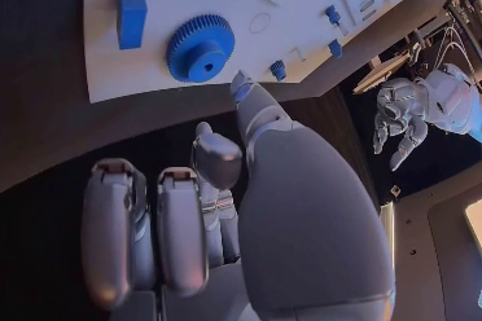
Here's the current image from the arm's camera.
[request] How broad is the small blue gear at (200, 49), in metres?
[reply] I'd estimate 0.058 metres.
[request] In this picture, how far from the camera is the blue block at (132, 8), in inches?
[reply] Somewhere near 2.3 inches.
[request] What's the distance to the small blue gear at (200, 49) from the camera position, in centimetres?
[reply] Approximately 12.2 centimetres.
